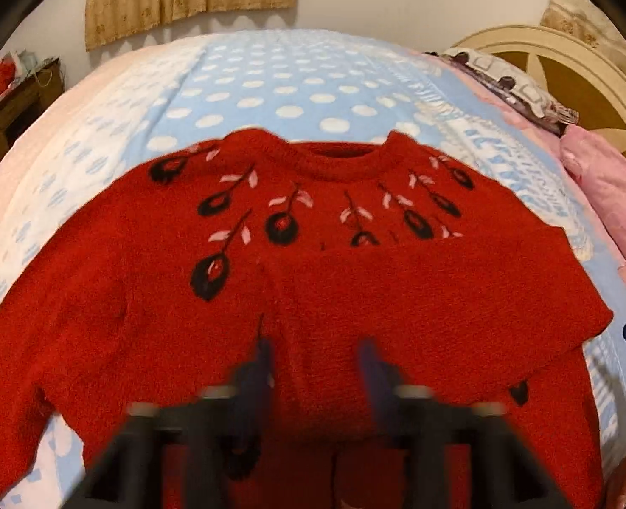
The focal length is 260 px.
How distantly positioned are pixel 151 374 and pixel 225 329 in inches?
1.80

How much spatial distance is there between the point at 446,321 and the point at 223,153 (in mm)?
191

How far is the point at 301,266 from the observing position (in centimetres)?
13.8

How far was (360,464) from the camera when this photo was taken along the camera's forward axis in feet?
0.284

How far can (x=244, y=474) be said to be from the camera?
3.09 inches

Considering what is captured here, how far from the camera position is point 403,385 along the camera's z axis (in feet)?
0.253

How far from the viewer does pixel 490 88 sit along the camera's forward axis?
2.175 feet

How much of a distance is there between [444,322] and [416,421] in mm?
75

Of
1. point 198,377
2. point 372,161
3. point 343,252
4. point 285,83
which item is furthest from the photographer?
point 285,83

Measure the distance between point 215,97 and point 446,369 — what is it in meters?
0.371

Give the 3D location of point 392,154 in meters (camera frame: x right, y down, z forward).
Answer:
(0.069, -0.088, 0.208)

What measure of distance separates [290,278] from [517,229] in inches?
8.24

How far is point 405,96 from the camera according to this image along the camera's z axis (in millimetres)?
347

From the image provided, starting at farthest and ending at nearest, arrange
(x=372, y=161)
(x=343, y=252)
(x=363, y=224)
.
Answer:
(x=372, y=161), (x=363, y=224), (x=343, y=252)

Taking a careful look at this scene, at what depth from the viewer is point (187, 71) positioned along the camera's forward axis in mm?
354

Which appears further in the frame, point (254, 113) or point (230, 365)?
point (254, 113)

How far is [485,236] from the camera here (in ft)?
0.561

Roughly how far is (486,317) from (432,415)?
93mm

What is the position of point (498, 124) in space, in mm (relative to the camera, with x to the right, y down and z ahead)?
(383, -284, 395)

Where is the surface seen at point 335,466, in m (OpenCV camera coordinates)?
(0.010, 0.092, 0.085)

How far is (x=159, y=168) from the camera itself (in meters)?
0.171

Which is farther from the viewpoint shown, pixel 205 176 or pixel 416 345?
pixel 205 176
